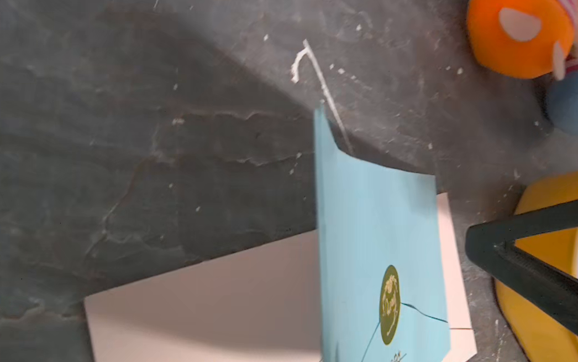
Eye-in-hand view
The spot at pixel [263, 94] to the spot at pixel [130, 39], how far (m)?
=> 0.062 m
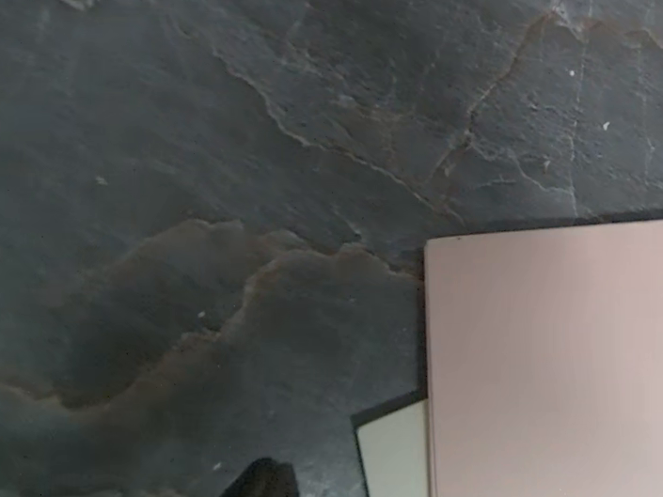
The spot at pixel [465, 372] to the spot at pixel [120, 282], how far (m)?
=> 0.066 m
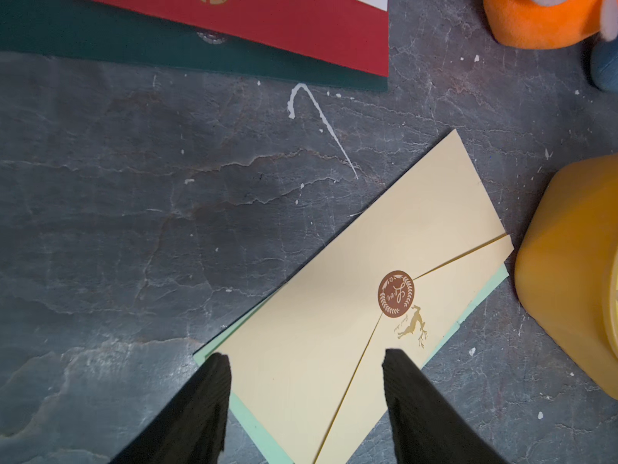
The spot at pixel [128, 306] to the cream envelope @ [357, 290], how far (m)?
=> 0.129 m
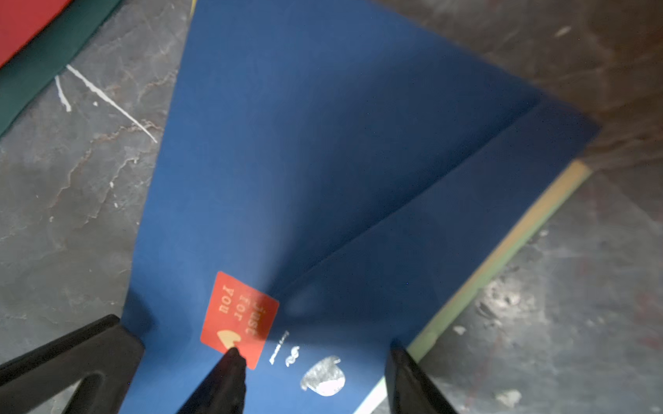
The spot at pixel [541, 333] to the navy envelope @ [324, 138], how far (m)?
=> 0.086 m
